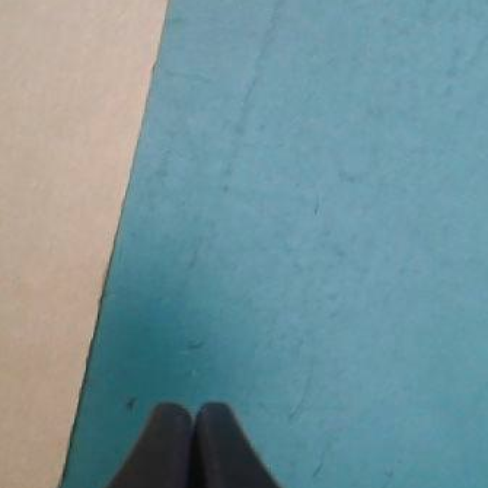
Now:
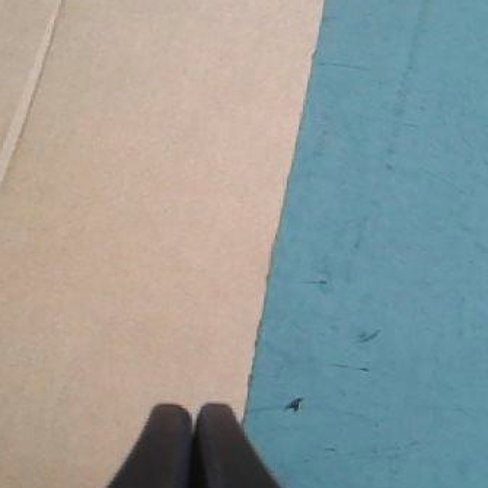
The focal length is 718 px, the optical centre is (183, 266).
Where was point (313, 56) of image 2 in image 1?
[154, 65]
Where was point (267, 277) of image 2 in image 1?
[101, 300]
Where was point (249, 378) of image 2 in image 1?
[81, 389]
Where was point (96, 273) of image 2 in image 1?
out of view
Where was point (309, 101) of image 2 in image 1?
[147, 118]
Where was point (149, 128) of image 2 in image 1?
out of view
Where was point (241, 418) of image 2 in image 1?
[74, 427]
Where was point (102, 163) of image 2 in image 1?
out of view
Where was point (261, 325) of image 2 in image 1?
[94, 345]
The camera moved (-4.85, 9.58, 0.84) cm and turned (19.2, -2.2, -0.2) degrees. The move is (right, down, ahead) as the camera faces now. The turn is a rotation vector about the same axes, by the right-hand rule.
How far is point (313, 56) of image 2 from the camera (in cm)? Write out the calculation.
Same point in image 1: (154, 65)
Lens distortion: small
Corrected for the turn = (154, 65) rotated by (-19.2, 2.2, 0.2) degrees = (183, 311)
Shift in y = 311 - 56 = 255 px
Pixels from centre = 311 - 266 = 45 px
Depth = (focal length · move down - pixels from centre · move ahead) / shift = (718 · 9.58 - 45 · 0.84) / 255 = (6878.44 - 37.8) / 255 = 6840.64 / 255 = 26.8 cm
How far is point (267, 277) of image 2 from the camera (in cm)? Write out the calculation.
Same point in image 1: (101, 300)
Lens distortion: small
Corrected for the turn = (101, 300) rotated by (-19.2, 2.2, 0.2) degrees = (123, 554)
Shift in y = 554 - 277 = 277 px
Pixels from centre = 554 - 266 = 288 px
Depth = (focal length · move down - pixels from centre · move ahead) / shift = (718 · 9.58 - 288 · 0.84) / 277 = (6878.44 - 241.92) / 277 = 6636.52 / 277 = 24.0 cm
